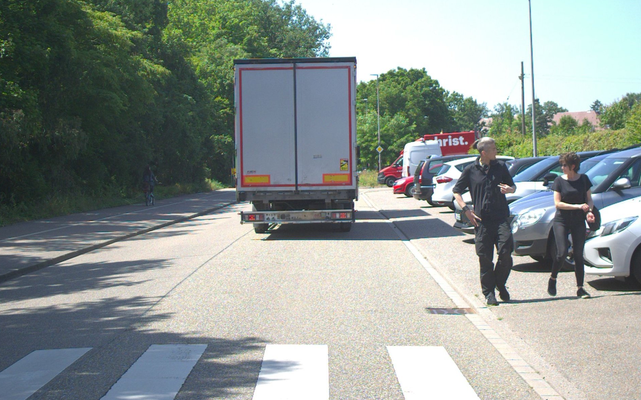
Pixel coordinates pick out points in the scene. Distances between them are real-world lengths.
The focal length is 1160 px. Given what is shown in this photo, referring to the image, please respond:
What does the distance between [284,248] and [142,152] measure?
4029 centimetres

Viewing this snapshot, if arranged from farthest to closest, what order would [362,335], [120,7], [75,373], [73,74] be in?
[120,7]
[73,74]
[362,335]
[75,373]

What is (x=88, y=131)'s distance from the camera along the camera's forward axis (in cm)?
4346

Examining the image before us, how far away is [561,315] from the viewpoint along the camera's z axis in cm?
1175

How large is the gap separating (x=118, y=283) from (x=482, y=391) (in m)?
8.93

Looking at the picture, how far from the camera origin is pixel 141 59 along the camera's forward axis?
54.7 meters

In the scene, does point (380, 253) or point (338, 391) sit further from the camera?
point (380, 253)

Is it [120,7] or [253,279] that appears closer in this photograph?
[253,279]

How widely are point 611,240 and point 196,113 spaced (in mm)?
57979

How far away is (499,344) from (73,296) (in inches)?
256

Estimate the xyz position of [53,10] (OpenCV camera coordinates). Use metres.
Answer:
(-9.11, -6.44, 39.65)

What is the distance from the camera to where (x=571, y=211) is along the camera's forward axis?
1278 centimetres

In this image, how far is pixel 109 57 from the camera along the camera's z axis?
4569cm

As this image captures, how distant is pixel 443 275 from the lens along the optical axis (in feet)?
55.0

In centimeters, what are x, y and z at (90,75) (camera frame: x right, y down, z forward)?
(-810, -437, 4091)

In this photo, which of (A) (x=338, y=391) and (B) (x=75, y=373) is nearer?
(A) (x=338, y=391)

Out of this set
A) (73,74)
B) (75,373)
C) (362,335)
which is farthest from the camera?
(73,74)

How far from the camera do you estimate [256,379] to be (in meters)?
8.49

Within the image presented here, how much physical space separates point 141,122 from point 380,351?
49.6m

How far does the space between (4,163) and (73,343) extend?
29.5m

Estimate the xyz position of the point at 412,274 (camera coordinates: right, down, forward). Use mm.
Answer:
(1325, 1073, 16690)

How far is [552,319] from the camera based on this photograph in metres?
11.6

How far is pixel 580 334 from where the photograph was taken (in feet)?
34.5
